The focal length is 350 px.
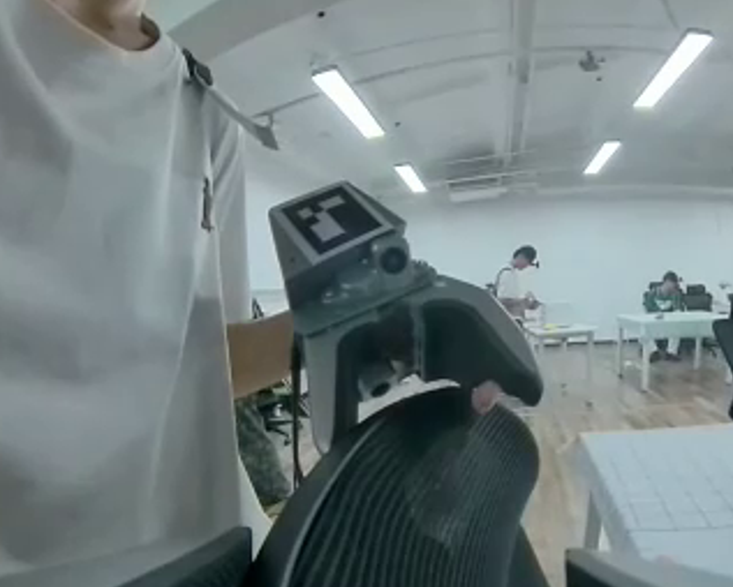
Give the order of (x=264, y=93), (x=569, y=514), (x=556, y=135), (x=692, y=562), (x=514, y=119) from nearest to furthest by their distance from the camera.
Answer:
(x=692, y=562) < (x=569, y=514) < (x=264, y=93) < (x=514, y=119) < (x=556, y=135)

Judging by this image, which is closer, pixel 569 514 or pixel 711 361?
pixel 569 514

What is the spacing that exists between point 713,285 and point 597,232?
226.3 centimetres

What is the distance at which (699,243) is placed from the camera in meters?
4.48

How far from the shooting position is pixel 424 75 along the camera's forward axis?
136.41 inches

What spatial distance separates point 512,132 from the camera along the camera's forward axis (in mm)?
4570

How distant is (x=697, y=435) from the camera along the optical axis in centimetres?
65.5

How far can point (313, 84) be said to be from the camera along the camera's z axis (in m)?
3.31

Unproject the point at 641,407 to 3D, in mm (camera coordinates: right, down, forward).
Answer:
(2500, 941, 2487)

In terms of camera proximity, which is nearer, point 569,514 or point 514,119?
point 569,514

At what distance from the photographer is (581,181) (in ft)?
17.25

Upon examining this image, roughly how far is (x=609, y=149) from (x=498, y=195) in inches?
85.57

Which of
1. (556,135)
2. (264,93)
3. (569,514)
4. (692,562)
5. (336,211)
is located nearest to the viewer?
(336,211)

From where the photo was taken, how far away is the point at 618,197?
5.06 m

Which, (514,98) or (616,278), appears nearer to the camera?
(514,98)

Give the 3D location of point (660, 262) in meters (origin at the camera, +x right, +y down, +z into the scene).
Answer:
(4.788, -0.748, 4.731)

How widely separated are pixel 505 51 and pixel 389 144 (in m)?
2.33

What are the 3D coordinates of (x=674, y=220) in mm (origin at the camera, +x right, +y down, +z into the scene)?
(5041, -1490, 4682)

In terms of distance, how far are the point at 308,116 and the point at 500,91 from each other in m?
2.19

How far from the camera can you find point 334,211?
25.2 cm

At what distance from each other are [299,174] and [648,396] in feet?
16.79

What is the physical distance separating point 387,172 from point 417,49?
115.02 inches

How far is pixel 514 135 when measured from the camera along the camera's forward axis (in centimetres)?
465.9
